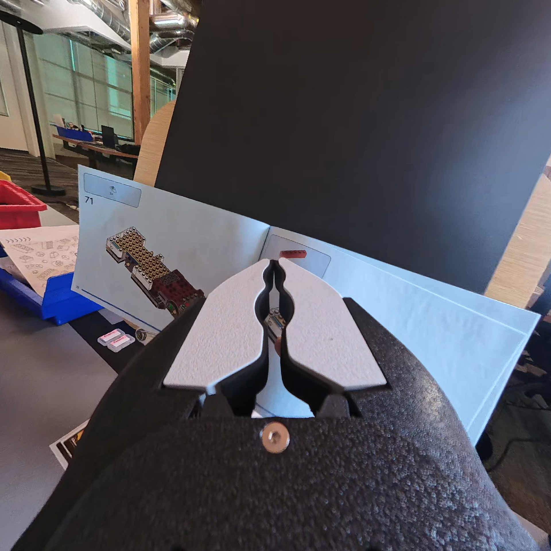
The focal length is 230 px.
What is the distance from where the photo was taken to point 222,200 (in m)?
0.201

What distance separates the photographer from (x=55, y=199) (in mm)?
3161

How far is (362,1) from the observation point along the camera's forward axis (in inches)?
6.54

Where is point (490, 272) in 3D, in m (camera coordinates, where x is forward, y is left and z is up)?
(0.152, -0.142, 0.002)

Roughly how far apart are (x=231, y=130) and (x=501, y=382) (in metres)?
0.272

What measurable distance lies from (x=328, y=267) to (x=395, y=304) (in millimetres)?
52

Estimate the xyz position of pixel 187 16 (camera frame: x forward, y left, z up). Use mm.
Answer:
(3016, 1151, 3379)

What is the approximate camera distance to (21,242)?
1.478 ft

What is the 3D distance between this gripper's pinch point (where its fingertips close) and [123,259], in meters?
0.164

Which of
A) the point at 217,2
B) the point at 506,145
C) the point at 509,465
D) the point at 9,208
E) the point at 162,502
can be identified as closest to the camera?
the point at 162,502

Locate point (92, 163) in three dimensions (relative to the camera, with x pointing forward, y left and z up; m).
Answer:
(3.037, 2.403, 1.468)

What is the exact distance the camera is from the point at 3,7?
165.66 inches

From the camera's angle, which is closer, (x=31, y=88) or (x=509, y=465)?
(x=509, y=465)

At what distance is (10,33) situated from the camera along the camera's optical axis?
4.515 metres

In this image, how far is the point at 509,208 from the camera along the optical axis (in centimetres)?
14.8

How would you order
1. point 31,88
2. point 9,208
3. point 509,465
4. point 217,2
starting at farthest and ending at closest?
point 31,88
point 509,465
point 9,208
point 217,2

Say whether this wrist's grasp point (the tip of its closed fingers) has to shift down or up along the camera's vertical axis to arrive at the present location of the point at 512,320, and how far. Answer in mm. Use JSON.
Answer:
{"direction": "down", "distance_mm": 37}

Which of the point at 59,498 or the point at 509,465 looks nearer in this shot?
the point at 59,498

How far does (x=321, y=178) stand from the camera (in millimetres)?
176

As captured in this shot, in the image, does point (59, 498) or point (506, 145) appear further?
point (506, 145)

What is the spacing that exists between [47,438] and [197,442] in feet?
1.162

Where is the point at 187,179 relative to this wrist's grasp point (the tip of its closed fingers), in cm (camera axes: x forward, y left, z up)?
(6.8, 8.1, 8.0)

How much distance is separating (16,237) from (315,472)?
66.5 cm

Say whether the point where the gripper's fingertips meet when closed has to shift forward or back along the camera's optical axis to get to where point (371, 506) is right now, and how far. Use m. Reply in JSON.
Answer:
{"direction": "back", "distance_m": 0.104}

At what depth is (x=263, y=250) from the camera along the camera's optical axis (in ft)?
0.613

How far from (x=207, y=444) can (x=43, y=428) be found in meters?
0.366
